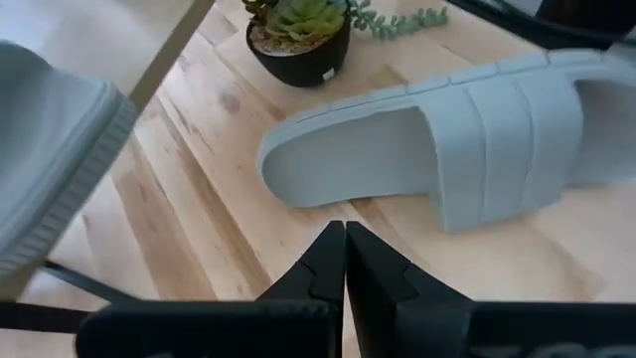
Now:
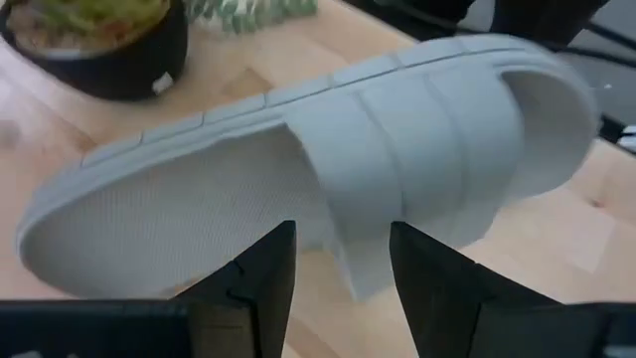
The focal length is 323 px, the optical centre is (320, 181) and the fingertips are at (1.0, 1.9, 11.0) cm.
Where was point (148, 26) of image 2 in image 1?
[329, 36]
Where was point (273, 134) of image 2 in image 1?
[409, 112]
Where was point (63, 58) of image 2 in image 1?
[279, 56]
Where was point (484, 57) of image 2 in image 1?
[564, 69]
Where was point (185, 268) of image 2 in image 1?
[346, 192]
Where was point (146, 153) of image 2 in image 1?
[332, 116]
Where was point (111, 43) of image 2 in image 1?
[307, 47]
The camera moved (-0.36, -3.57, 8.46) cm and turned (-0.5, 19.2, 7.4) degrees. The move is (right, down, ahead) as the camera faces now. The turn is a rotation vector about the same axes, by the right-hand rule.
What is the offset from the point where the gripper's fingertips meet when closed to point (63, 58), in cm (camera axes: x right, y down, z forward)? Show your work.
Same point in image 1: (279, 56)
Lens distortion: small
Without the rotation = (279, 56) rotated by (0.5, -19.2, -7.4) degrees = (140, 52)
Disparity in x = 140 − 63 = 77 px
Pixels from centre = 140 − 320 = -180 px
Depth = (focal length × move right − pixels from centre × move ahead) / disparity = (323 × (-0.36) − (-180) × 8.46) / 77 = (-116.28 − (-1522.8)) / 77 = 1406.52 / 77 = 18.3 cm
Right of the camera ≈ -14.8 cm
Down from the camera ≈ -7.1 cm
From the fingertips = (right, down, depth) − fingertips = (-14.8, -7.1, 18.3) − (1.0, 1.9, 11.0) = (-15.8, -9.0, 7.3) cm
Would the fingertips close on that exact spot? no
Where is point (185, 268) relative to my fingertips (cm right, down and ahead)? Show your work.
Same point in image 1: (346, 192)
Lens distortion: small
Without the rotation = (346, 192) rotated by (0.5, -19.2, -7.4) degrees = (237, 193)
Disparity in y = 193 − 268 = -75 px
Pixels from centre = 193 − 181 = 12 px
Depth = (focal length × move down − pixels from centre × move ahead) / disparity = (323 × (-3.57) − 12 × 8.46) / (-75) = (-1153.11 − 101.52) / (-75) = -1254.63 / (-75) = 16.7 cm
Right of the camera = (x − centre x) × depth / focal length = (185 − 320) × 16.7 / 323 = -7.0 cm
Down from the camera = (y − centre y) × depth / focal length = (268 − 181) × 16.7 / 323 = 4.5 cm
From the fingertips = (right, down, depth) − fingertips = (-7.0, 4.5, 16.7) − (1.0, 1.9, 11.0) = (-8.0, 2.6, 5.7) cm
Would the fingertips close on that exact spot? no
